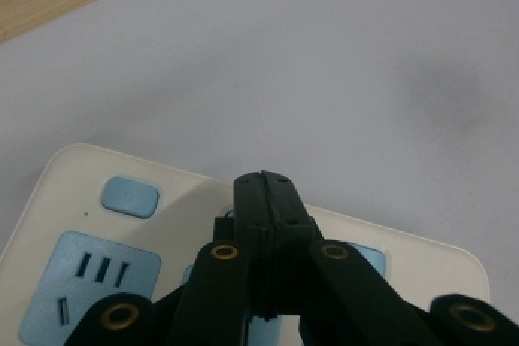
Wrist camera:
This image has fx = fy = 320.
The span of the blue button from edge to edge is 1.2 centimeters.
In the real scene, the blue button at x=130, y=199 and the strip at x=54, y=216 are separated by 2.5 centimeters, point to point.
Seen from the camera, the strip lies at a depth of 10.7 centimeters.
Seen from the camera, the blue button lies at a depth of 11.1 centimeters.
